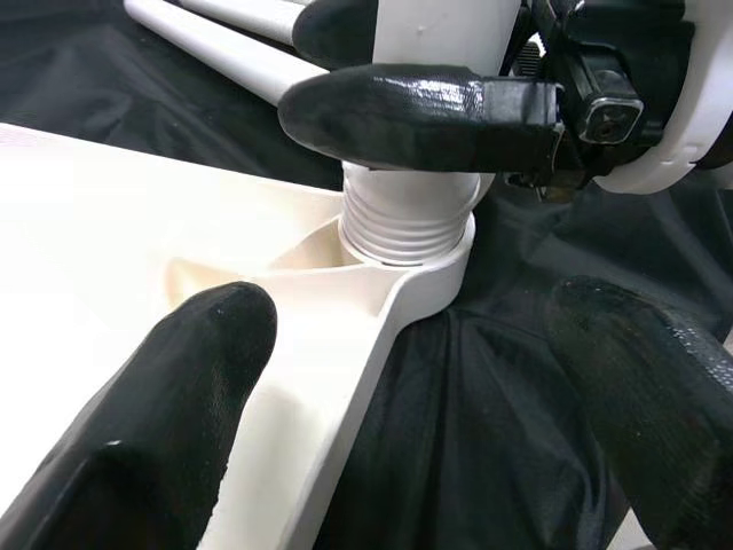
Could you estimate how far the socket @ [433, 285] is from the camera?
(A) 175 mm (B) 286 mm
A
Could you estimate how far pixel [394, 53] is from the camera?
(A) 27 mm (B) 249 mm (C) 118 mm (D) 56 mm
C
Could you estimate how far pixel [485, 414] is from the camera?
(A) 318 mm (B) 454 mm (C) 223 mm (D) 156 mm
D
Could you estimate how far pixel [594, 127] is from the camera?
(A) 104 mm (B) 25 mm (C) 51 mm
A
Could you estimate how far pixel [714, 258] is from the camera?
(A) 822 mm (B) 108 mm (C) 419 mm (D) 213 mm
D
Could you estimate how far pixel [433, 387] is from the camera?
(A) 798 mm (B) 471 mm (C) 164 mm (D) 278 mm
C
